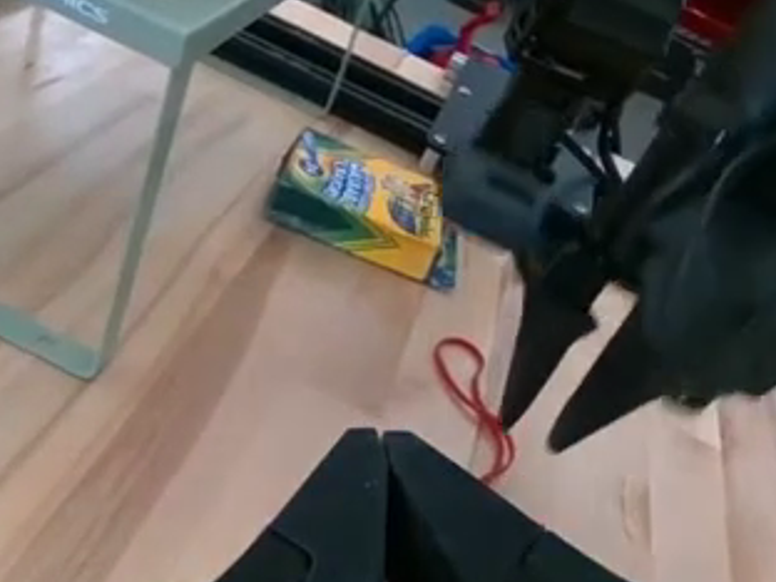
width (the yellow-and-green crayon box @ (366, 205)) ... 10.0 cm.
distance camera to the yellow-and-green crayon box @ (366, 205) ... 46.2 cm.
